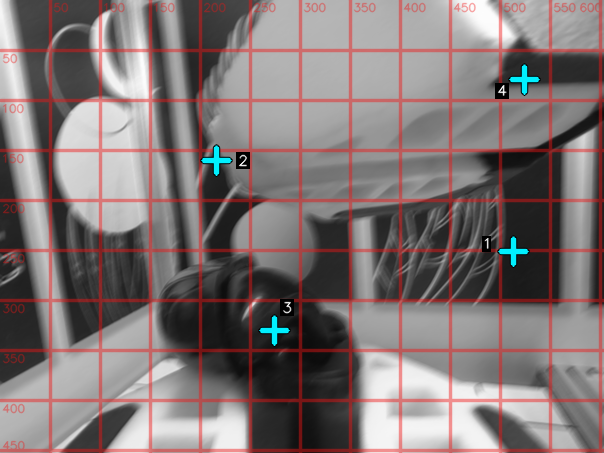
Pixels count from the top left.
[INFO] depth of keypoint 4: 4.9 cm.
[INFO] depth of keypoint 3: 7.4 cm.
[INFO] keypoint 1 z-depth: 63.1 cm.
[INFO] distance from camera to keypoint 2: 75.3 cm.
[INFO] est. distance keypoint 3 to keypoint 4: 5.9 cm.
